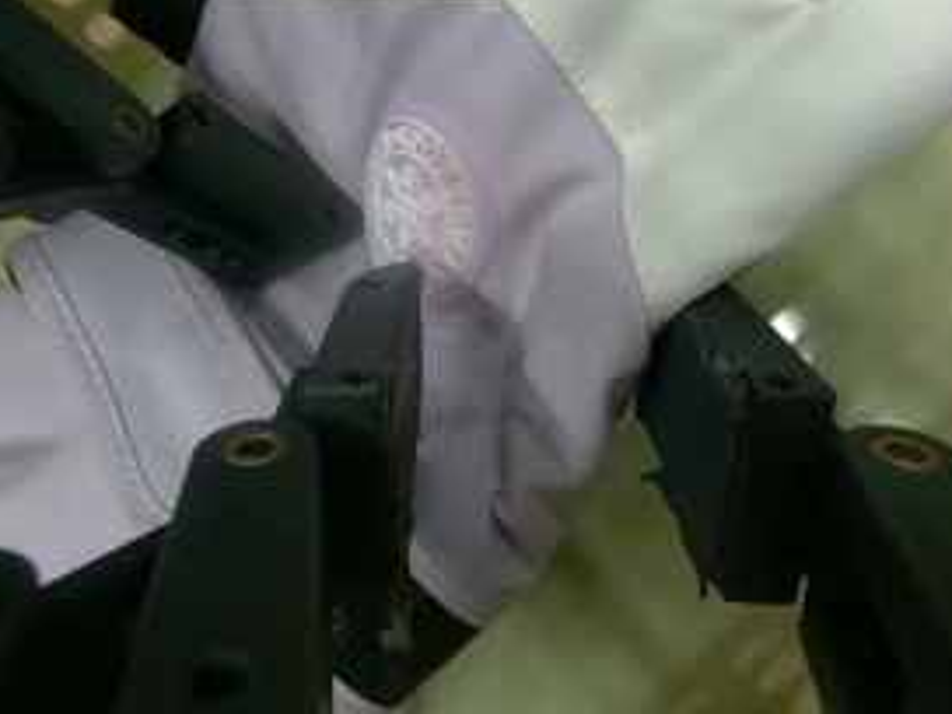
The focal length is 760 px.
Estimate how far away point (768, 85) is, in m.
0.079
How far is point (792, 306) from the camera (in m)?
0.160
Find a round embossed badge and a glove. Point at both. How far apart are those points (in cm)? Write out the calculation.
Round embossed badge: pixel (428, 204), depth ≈ 9.9 cm
Glove: pixel (600, 68), depth ≈ 8.6 cm
Gap across the image ≈ 2.4 cm
Depth gap = 9.9 − 8.6 = 1.3 cm
Total distance = √(gap across the image² + depth gap²) = √(2.4² + 1.3²) = 2.7 cm
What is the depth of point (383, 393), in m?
0.074
